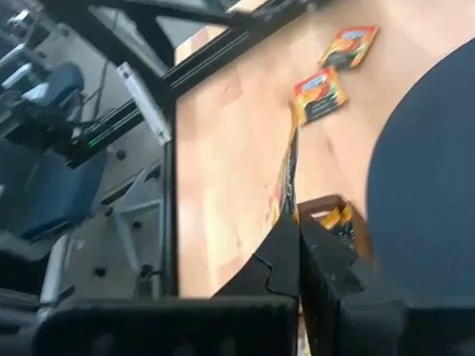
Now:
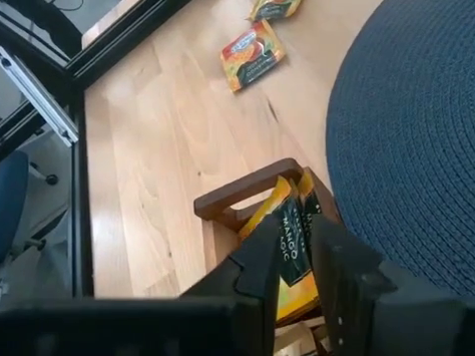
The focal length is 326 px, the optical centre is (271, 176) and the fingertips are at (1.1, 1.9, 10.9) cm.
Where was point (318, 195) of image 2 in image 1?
[353, 223]
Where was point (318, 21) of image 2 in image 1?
[377, 75]
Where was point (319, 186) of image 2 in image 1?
[355, 215]
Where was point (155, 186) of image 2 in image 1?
[230, 190]
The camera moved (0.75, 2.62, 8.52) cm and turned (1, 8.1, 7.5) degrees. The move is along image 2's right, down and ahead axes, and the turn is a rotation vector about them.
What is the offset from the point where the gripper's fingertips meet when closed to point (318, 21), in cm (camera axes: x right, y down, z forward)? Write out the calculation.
Same point in image 1: (377, 75)
Lens distortion: small
Without the rotation = (377, 75) rotated by (-1, -8.1, -7.5) degrees = (315, 75)
Shift in y = 75 − 21 = 54 px
Pixels from centre = 75 − 176 = -101 px
Depth = (focal length × move down − pixels from centre × move ahead) / shift = (326 × 2.62 − (-101) × 8.52) / 54 = (854.12 − (-860.52)) / 54 = 1714.64 / 54 = 31.8 cm
Right of the camera = (x − centre x) × depth / focal length = (318 − 271) × 31.8 / 326 = 4.6 cm
Down from the camera = (y − centre y) × depth / focal length = (21 − 176) × 31.8 / 326 = -15.1 cm
Offset = (right, down, depth) − fingertips = (4.6, -15.1, 31.8) − (1.1, 1.9, 10.9) = (3.5, -17.0, 20.9) cm
Would the fingertips close on that exact spot? no
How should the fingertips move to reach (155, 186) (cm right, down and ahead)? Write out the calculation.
Same point in image 1: (230, 190)
Lens distortion: small
Without the rotation = (230, 190) rotated by (-1, -8.1, -7.5) degrees = (185, 205)
Shift in x = 185 − 155 = 30 px
Pixels from centre = 185 − 271 = -86 px
Depth = (focal length × move right − pixels from centre × move ahead) / shift = (326 × 0.75 − (-86) × 8.52) / 30 = (244.5 − (-732.72)) / 30 = 977.22 / 30 = 32.6 cm
Right of the camera = (x − centre x) × depth / focal length = (155 − 271) × 32.6 / 326 = -11.6 cm
Down from the camera = (y − centre y) × depth / focal length = (186 − 176) × 32.6 / 326 = 1.0 cm
Offset = (right, down, depth) − fingertips = (-11.6, 1.0, 32.6) − (1.1, 1.9, 10.9) = (-12.7, -0.9, 21.7) cm
Would the fingertips close on that exact spot? no
